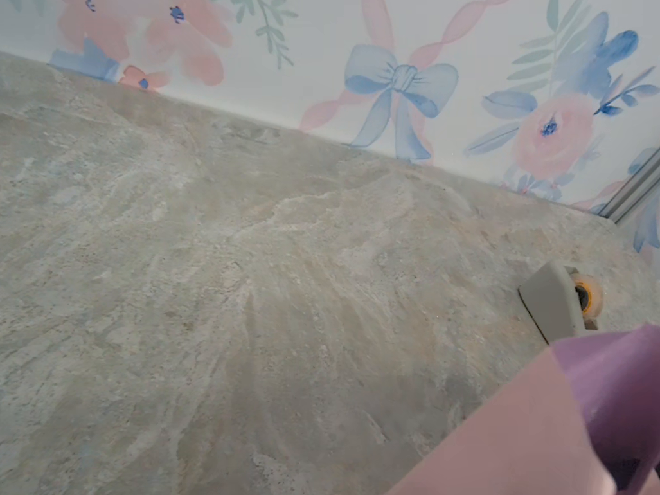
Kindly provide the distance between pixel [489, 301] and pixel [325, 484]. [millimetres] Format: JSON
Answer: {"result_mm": 262}
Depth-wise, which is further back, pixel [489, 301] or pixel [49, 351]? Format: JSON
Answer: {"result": "pixel [489, 301]"}
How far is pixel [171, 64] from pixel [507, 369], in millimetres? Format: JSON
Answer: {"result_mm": 420}
